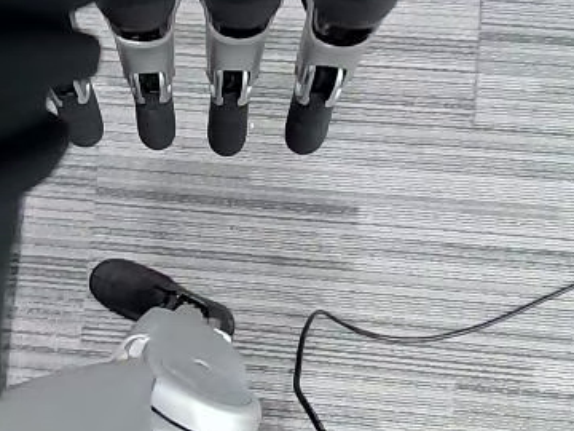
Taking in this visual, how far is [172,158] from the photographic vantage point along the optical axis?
633 mm

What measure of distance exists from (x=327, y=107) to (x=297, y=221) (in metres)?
0.471

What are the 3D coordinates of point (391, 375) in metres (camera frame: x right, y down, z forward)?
(0.125, 0.197, 0.640)

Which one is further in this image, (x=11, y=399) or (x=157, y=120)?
(x=11, y=399)

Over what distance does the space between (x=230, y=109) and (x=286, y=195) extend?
458 mm

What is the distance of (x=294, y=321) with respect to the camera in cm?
63.1

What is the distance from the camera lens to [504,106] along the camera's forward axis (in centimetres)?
69.5

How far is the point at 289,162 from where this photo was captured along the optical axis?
652 mm

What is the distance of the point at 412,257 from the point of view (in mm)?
659

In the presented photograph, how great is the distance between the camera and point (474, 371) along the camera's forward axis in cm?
65.4

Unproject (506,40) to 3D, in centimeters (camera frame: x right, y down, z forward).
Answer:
(25.8, -20.9, 70.4)

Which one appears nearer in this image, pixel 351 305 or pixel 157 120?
pixel 157 120

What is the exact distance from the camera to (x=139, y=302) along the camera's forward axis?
0.590 metres

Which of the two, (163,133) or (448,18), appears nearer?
(163,133)

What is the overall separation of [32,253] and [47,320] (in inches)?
3.47

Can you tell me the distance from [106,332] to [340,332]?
29.3cm

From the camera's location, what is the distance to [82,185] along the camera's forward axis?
0.615 m

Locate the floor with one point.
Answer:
(565, 93)
